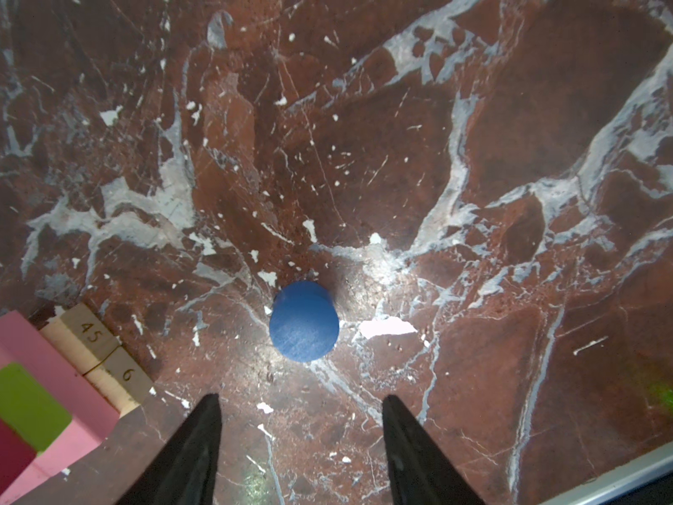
If the blue disc is nudged a bit to the right in the camera view, does the horizontal gap between it and the lime-green bar shrink?
Answer:
No.
Suppose a half-photo thumbnail must include the lime-green bar. Which half, left or right, should it show?
Answer:
Left.
